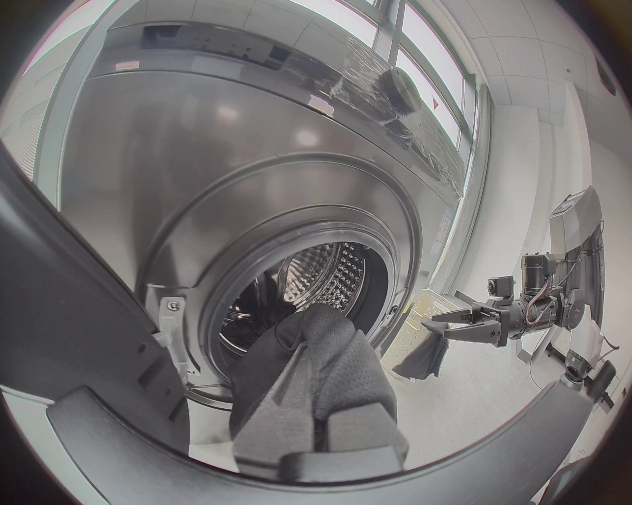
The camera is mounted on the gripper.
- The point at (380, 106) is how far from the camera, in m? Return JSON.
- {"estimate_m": 0.13}
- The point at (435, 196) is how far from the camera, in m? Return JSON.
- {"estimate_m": 0.25}
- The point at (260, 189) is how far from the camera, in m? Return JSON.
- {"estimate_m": 0.13}
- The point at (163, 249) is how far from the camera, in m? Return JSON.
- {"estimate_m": 0.11}
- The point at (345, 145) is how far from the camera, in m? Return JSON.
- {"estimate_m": 0.14}
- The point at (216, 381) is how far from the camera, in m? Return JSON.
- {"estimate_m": 0.18}
